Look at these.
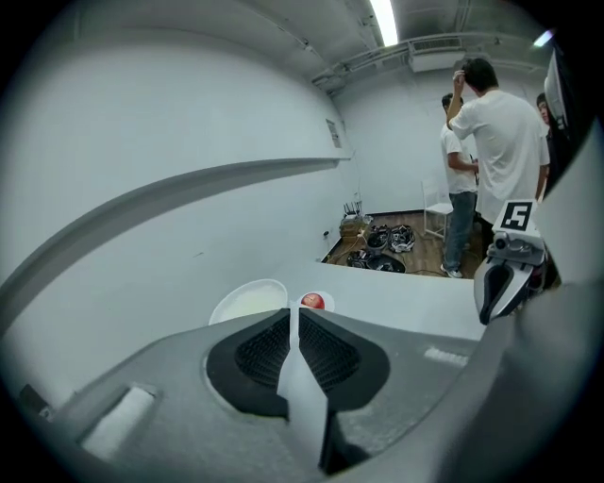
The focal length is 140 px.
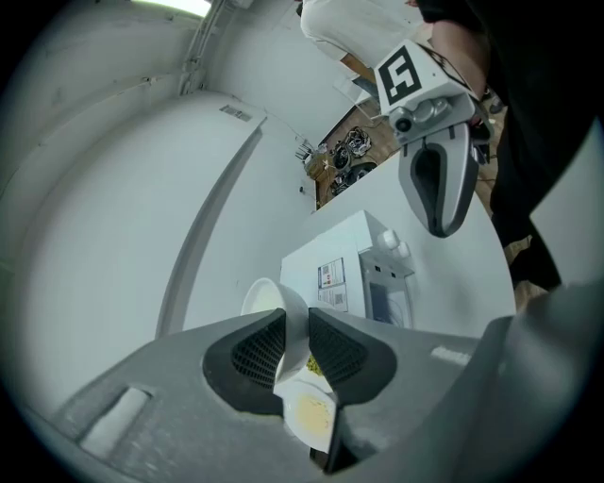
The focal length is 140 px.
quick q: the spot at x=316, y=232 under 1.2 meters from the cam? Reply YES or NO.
YES
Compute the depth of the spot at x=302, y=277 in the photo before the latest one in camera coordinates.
approximately 0.71 meters
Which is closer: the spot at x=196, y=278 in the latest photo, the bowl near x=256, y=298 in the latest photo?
the bowl near x=256, y=298 in the latest photo
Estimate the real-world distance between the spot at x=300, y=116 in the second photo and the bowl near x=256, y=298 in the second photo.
approximately 3.70 meters
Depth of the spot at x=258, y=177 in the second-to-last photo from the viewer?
approximately 1.27 meters
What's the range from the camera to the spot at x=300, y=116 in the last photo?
approximately 2.57 meters
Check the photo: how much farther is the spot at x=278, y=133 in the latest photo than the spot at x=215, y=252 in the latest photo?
approximately 1.47 meters
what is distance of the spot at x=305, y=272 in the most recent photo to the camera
approximately 0.33 meters
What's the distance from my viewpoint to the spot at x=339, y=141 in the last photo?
approximately 2.25 meters
